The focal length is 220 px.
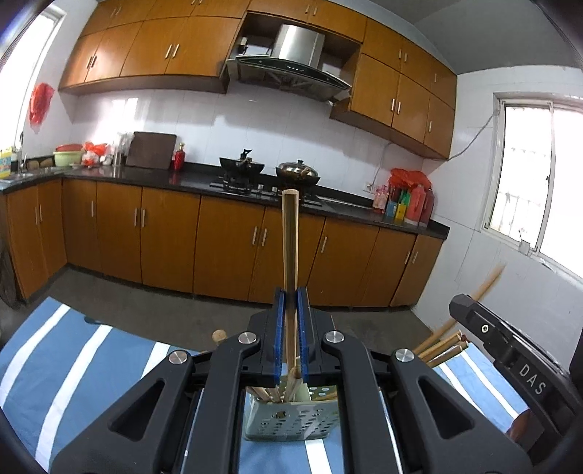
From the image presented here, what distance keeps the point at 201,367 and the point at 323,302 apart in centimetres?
162.1

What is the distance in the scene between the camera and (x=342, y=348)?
0.230 ft

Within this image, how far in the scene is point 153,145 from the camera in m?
1.441

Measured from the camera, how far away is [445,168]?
1689mm

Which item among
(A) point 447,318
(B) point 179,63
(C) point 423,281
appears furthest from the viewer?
(C) point 423,281

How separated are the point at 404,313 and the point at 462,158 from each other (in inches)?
60.11

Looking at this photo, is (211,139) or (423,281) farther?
(423,281)

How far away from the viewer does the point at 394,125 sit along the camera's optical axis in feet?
4.778

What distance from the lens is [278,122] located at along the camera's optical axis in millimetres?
1648

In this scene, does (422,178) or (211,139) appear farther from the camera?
(422,178)

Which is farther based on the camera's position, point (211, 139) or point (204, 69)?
point (211, 139)

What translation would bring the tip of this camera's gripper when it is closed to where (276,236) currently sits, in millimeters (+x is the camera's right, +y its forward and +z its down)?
(-86, 1222, -35)

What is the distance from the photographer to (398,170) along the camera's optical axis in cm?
191.8

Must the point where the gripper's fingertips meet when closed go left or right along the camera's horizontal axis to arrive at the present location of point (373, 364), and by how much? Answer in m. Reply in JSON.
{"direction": "right", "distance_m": 0.030}

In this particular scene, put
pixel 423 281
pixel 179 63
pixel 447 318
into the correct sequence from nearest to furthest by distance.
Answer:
pixel 179 63 → pixel 447 318 → pixel 423 281

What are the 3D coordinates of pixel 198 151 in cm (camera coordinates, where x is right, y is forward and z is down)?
(-73.0, 159.4, -67.4)

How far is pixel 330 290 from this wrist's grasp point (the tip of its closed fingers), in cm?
151.4

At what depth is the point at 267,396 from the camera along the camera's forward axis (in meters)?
0.165

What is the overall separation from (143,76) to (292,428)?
187.0 cm

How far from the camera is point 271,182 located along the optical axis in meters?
1.596

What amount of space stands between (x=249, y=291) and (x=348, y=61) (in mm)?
1971

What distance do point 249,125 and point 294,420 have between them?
1.817 m

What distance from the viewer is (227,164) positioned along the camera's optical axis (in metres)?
1.354

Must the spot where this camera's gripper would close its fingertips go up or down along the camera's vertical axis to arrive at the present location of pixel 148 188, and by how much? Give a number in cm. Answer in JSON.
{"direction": "up", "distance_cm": 31.5}

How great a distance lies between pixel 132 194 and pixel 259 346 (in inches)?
55.17

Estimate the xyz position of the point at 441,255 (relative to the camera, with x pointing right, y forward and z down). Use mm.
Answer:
(1331, 1670, 164)

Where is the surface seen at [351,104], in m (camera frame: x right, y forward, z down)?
(0.427, 1.355, -0.938)
